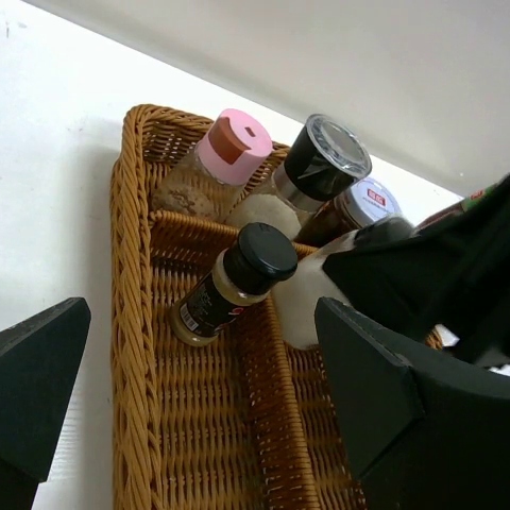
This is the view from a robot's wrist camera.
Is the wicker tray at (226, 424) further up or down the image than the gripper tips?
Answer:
The wicker tray at (226, 424) is further down in the image.
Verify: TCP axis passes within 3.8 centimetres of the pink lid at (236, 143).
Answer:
No
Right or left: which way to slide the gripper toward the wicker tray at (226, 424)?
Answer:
The side of the gripper that the wicker tray at (226, 424) is on is the right.
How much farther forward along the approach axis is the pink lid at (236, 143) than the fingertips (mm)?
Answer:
The forward offset of the pink lid at (236, 143) from the gripper's fingertips along the approach axis is 163 millimetres.
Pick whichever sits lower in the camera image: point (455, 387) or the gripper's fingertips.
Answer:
Point (455, 387) is lower in the camera image.
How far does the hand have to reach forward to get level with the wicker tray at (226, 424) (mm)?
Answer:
The approach depth from the fingertips to the wicker tray at (226, 424) is about 13 millimetres.
